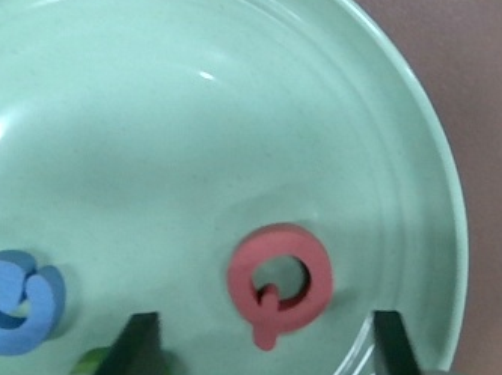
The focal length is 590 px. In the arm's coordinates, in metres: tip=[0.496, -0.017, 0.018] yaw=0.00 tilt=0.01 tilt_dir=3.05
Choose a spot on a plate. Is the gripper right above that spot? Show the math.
Plate: pixel (151, 64)
Where the gripper would land: (268, 314)
Gap right in the picture ≈ -0.033 m
Gap up in the picture ≈ 0.077 m
Picture right, in the arm's axes = (cos(yaw), sin(yaw)) = (cos(0.00), sin(0.00)) = (1.000, 0.000)
Picture up, in the arm's axes = (-sin(yaw), cos(yaw)) = (0.000, 1.000)
Move = gap right * picture right + gap up * picture up = -0.033 * (1.000, 0.000) + 0.077 * (0.000, 1.000) = (-0.033, 0.077) m
Target = tip + move = (0.496, -0.017) + (-0.033, 0.077) = (0.463, 0.060) m
Distance to move = sqrt((-0.033)^2 + 0.077^2) = 0.084 m
Lined up (within 0.02 m)? 0.084 >= 0.02, so no
